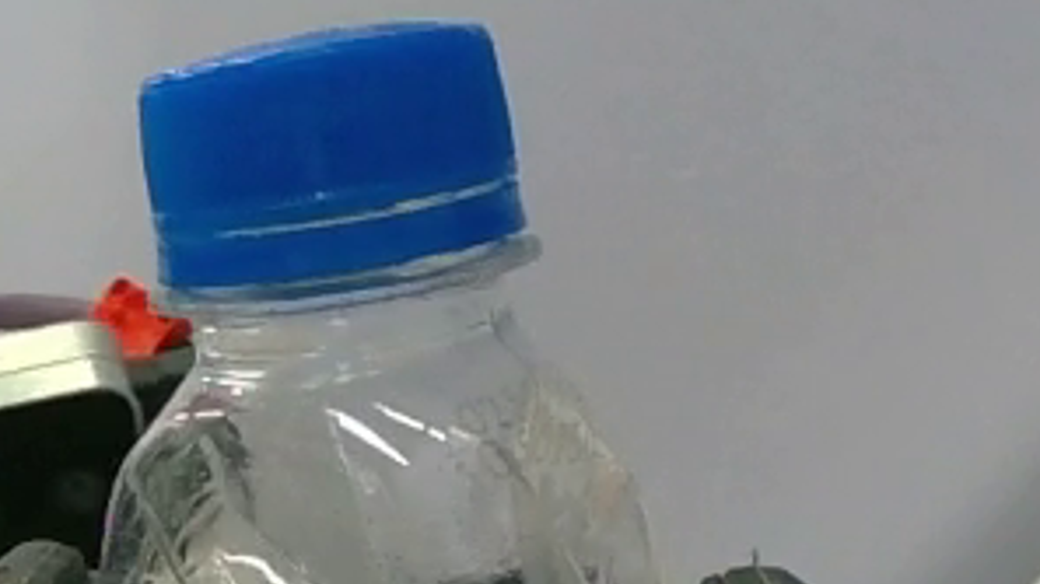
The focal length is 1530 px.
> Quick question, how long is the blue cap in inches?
1.2
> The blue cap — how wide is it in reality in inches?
0.7
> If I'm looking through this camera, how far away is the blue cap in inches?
4.7
